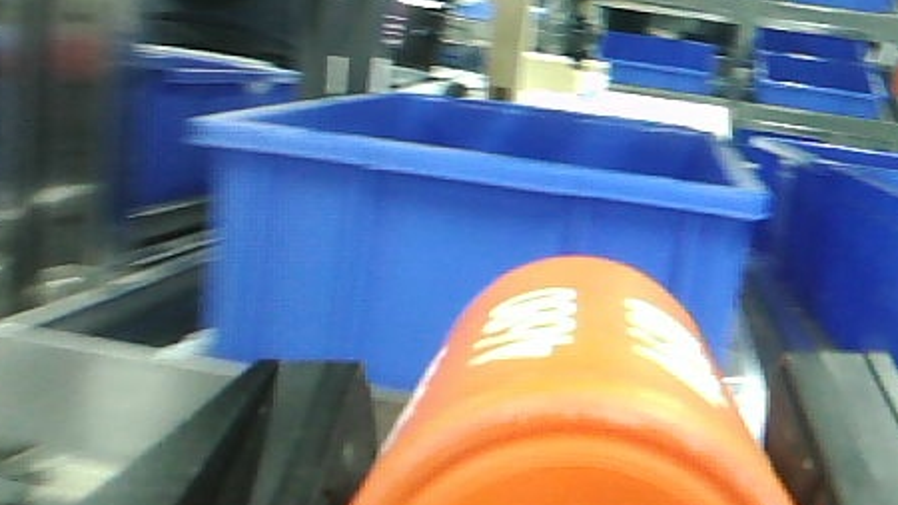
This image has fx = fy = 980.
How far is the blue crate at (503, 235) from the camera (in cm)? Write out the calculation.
Real size: about 31.4 cm
Endpoints: (220, 251), (750, 222)
Size in the image = sqrt((750 - 220)^2 + (251 - 222)^2) = 531 px
Distance = focal length * real size / size in the image = 980 * 31.4 / 531 = 58.0 cm
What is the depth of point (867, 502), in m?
0.086
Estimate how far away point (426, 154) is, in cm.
53.9
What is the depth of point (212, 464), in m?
0.091
